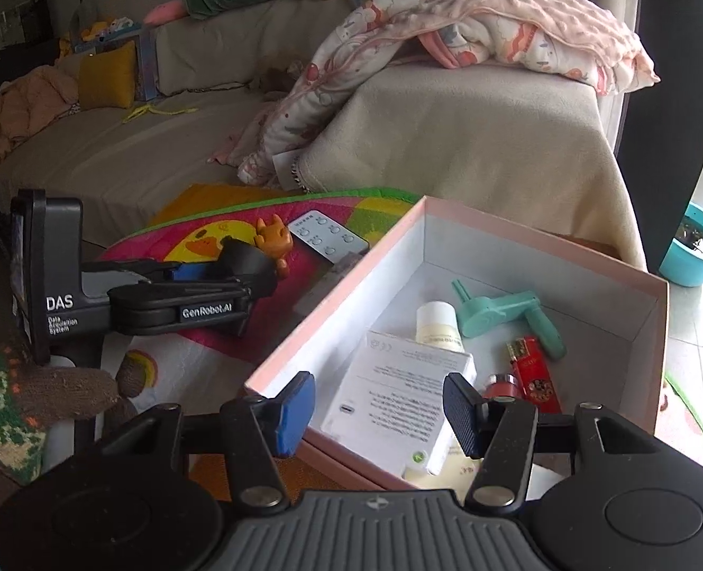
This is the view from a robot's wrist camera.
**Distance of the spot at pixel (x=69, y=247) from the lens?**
approximately 0.158 m

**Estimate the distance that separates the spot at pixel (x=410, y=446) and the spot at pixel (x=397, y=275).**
approximately 0.143 m

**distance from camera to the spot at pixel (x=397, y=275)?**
approximately 0.297 m

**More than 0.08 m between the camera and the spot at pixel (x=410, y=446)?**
yes

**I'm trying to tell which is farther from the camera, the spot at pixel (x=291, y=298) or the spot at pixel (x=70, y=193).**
the spot at pixel (x=70, y=193)

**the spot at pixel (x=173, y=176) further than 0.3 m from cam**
yes

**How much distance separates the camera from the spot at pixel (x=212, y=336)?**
approximately 0.298 m

